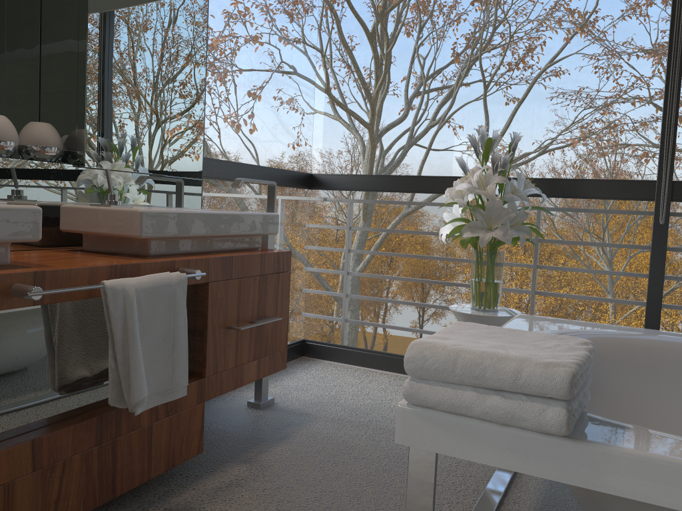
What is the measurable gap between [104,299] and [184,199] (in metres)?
1.05

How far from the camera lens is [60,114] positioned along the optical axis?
2.04 m

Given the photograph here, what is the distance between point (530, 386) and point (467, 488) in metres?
1.03

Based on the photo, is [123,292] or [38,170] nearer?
[123,292]

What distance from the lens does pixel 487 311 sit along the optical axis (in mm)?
2504

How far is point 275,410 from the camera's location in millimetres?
2553

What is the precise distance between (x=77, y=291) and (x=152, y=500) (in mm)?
698

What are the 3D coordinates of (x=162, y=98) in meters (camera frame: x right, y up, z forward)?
(-0.69, 0.59, 2.29)

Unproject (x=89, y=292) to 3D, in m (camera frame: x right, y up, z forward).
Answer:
(-0.64, -0.11, 1.51)

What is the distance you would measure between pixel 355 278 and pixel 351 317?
1.13 meters

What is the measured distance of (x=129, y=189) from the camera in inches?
86.6

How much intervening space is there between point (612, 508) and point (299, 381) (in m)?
1.88

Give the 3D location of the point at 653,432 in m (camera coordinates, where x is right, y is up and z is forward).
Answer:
(0.57, -0.34, 1.08)

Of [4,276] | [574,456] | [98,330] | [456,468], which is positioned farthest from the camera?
[456,468]

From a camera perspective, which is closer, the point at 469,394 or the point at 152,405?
the point at 469,394

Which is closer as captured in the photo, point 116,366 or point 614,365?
point 116,366

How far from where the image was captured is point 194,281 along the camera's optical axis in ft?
6.11

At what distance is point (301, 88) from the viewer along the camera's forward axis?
573 centimetres

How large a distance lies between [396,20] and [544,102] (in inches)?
438

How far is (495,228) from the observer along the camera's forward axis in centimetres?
248

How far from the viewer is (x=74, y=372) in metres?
1.54

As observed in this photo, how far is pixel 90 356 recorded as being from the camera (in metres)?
1.58

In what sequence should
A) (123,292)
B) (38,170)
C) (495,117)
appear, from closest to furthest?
1. (123,292)
2. (38,170)
3. (495,117)
